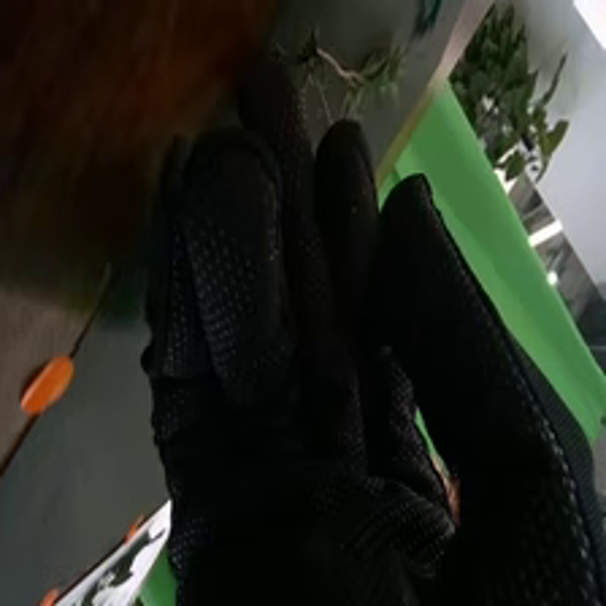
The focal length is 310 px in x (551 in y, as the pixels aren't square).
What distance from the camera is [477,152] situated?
1.229 metres

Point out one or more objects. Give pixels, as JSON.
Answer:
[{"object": "sprig", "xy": [355, 74]}]

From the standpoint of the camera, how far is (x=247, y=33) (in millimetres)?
91

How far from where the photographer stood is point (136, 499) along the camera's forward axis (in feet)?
0.741

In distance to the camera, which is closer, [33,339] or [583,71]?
[33,339]

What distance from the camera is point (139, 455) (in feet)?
0.623

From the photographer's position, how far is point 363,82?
176mm

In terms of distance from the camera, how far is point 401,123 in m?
0.358

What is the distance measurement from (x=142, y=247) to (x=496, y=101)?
2.584 m

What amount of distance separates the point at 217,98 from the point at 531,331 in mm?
1583

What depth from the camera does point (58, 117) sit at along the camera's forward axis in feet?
0.200

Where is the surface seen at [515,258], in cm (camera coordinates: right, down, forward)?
(87.7, -10.1, 127.0)

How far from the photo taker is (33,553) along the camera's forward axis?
0.460 ft

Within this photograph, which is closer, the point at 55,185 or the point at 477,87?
the point at 55,185

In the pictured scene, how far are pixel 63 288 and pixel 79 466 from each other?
0.078m

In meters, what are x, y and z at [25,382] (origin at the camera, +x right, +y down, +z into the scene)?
(-0.082, 0.013, 0.089)

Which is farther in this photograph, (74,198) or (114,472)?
(114,472)
